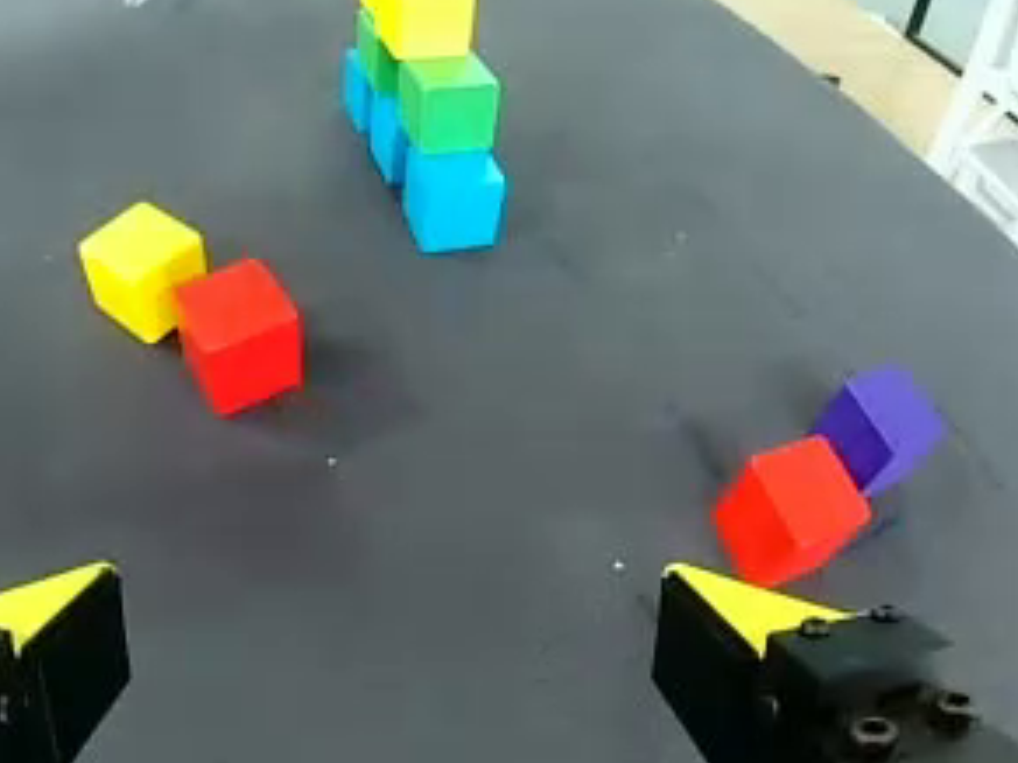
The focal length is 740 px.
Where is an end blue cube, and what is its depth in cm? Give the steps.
Location: (453, 194)
Endpoints: (403, 206), (501, 199)
Size in pixels = sqrt((501 - 403)^2 + (206 - 199)^2) = 98 px
Actual size: about 3.6 cm
Distance from the camera = focal length * actual size / size in pixels = 740 * 3.6 / 98 = 27.2 cm
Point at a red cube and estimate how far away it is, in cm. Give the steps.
Location: (236, 316)
Endpoints: (216, 274), (267, 397)
Size in pixels = sqrt((267 - 216)^2 + (397 - 274)^2) = 133 px
Actual size: about 4.0 cm
Distance from the camera = focal length * actual size / size in pixels = 740 * 4.0 / 133 = 22.3 cm
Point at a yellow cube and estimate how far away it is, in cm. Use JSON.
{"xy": [141, 253], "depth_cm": 22.2}
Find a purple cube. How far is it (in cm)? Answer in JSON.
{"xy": [879, 421], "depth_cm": 19.6}
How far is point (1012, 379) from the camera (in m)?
0.24
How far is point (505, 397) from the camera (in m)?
0.23
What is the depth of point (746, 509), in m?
0.18
